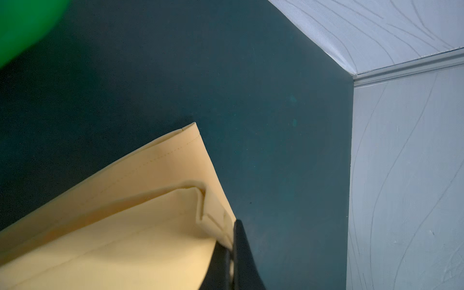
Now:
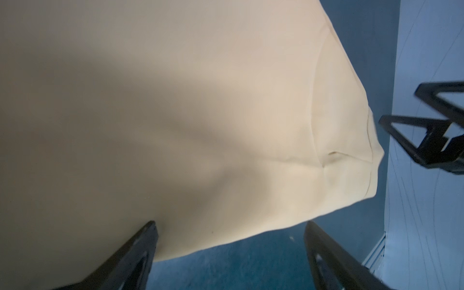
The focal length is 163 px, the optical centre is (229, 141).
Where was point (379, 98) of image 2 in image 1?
[326, 218]
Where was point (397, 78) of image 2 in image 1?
[356, 179]
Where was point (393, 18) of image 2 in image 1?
[344, 133]
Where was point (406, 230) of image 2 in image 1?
out of view
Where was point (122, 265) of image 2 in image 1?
on the gripper
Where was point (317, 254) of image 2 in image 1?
on the gripper
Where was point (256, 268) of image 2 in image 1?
out of view
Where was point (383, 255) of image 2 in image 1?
out of view
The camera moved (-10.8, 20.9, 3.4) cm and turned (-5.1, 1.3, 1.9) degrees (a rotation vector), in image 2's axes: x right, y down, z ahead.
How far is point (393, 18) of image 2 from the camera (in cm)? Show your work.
Same point in image 1: (344, 133)
Lens distortion: small, but non-square pixels can throw off triangulation
Depth ≈ 38.9 cm
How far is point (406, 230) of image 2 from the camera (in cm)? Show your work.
Same point in image 1: out of view, so can't triangulate
Depth ≈ 45.0 cm
